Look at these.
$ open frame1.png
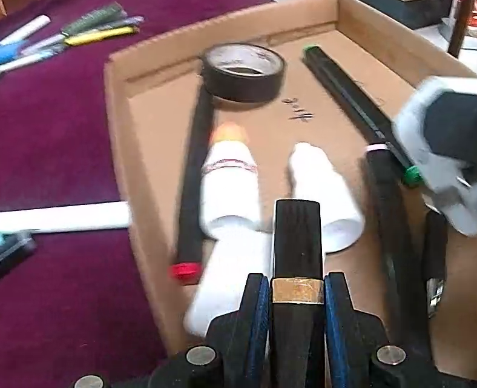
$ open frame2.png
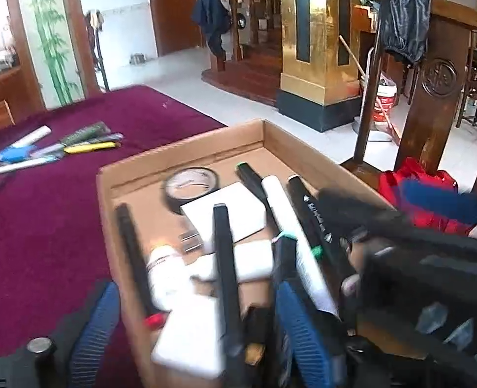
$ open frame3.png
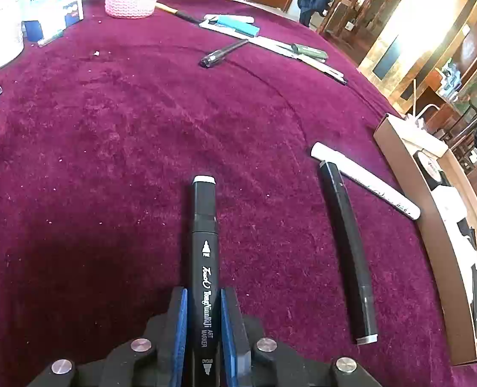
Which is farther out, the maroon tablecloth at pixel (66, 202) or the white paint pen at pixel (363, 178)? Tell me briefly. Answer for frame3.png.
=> The white paint pen is further away.
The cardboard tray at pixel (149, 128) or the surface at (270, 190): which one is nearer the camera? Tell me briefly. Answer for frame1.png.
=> The closer one is the surface at (270, 190).
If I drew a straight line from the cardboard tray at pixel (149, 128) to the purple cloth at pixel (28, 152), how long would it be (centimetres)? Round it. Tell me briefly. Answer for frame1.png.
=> Around 11 cm, point to point.
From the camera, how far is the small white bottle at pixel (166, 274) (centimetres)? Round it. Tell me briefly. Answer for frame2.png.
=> Approximately 20 cm.
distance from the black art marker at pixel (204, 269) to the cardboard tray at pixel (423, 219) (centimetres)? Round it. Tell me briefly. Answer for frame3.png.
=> Roughly 25 cm in a straight line.
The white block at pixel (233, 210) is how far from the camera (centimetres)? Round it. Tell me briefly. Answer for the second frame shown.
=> Looks like 25 cm.
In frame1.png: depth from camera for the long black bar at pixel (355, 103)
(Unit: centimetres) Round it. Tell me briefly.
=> 22 cm, roughly.
